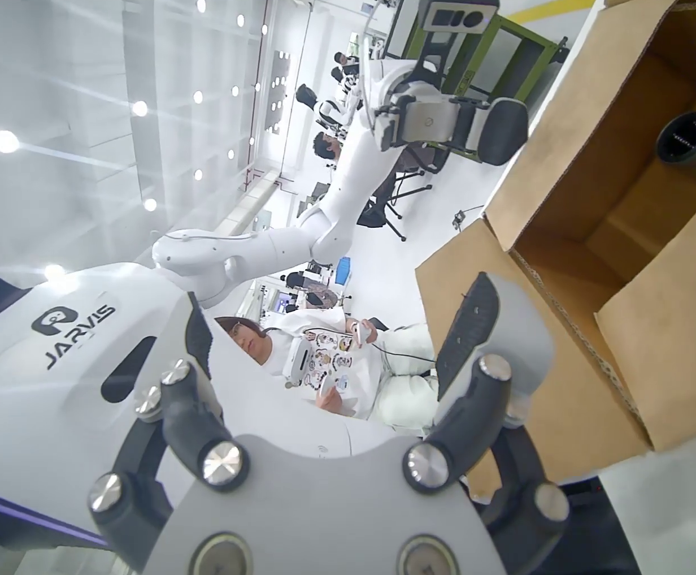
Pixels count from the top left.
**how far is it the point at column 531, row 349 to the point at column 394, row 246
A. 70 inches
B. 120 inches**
B

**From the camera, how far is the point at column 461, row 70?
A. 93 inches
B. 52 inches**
B

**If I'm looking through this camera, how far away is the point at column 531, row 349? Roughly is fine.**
3 inches.

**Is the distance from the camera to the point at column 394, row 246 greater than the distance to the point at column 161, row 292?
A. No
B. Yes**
B

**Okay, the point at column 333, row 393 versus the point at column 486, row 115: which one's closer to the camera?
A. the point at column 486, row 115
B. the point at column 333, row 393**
A

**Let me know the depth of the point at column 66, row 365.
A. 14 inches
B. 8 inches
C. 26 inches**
B

